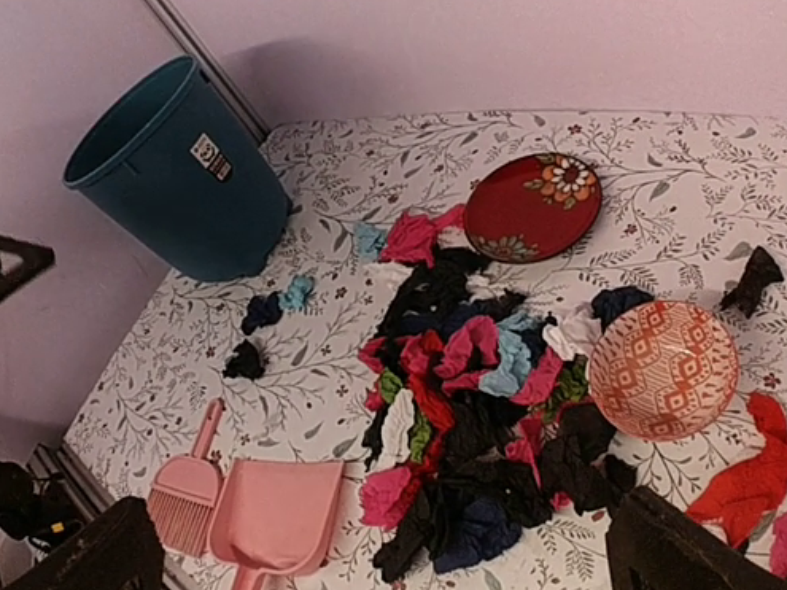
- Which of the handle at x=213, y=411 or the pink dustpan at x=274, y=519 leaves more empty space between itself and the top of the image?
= the pink dustpan
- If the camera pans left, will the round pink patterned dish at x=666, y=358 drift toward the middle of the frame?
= no
